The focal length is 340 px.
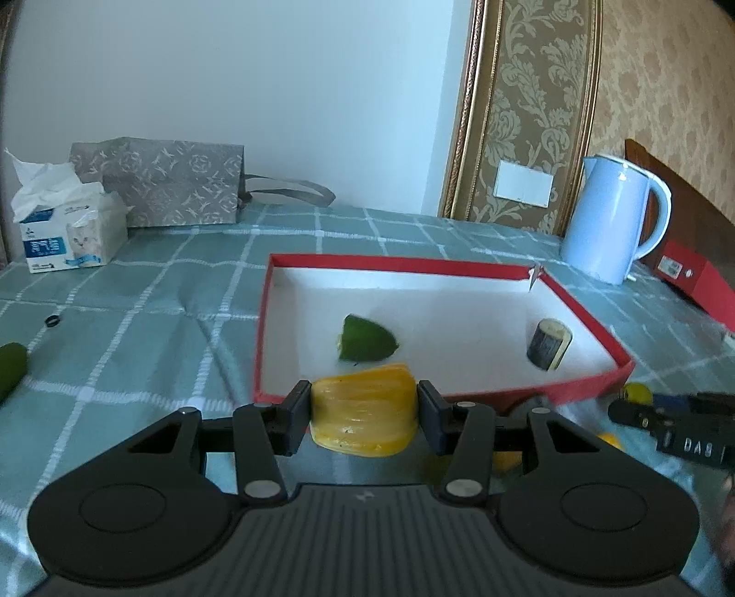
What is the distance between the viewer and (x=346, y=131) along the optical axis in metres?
0.71

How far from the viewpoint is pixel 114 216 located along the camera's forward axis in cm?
33.6

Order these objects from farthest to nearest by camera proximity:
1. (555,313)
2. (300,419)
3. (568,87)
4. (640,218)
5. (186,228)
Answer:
(568,87), (640,218), (186,228), (555,313), (300,419)

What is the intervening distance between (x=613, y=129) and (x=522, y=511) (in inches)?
46.55

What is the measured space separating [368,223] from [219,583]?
0.56m

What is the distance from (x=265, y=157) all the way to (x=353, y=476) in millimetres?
721

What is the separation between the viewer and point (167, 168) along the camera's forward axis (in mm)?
406

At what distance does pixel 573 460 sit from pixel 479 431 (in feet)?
0.09

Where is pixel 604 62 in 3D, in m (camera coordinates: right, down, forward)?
(0.716, -0.728, 0.636)

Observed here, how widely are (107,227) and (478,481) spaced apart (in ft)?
1.45

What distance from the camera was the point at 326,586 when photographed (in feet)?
0.12

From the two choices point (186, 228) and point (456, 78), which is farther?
point (456, 78)

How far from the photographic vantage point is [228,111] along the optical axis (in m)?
0.64

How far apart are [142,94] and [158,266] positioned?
564 mm

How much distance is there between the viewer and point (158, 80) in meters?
0.55

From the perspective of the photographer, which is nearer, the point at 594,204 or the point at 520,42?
the point at 594,204

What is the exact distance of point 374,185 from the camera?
0.79 meters

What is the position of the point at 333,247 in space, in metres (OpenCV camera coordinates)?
(-0.041, -0.077, 0.450)

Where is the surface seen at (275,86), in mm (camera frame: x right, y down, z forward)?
(-197, -486, 628)

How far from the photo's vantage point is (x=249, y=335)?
266mm

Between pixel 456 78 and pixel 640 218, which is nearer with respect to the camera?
pixel 640 218

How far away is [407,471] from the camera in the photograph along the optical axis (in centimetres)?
17.9

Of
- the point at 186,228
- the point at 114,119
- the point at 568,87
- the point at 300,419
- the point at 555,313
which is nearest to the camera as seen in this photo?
the point at 300,419
